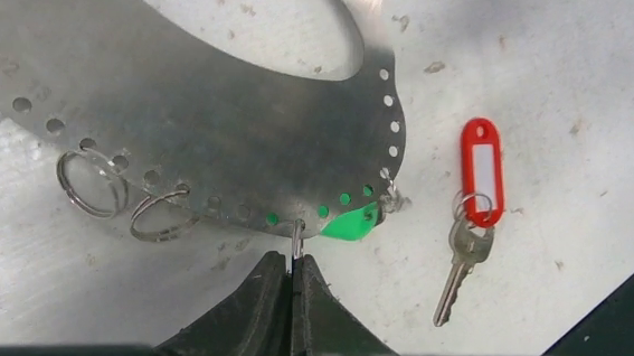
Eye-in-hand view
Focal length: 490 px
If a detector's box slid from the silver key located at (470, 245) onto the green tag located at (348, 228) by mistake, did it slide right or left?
left
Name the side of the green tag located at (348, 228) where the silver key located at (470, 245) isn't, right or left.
left
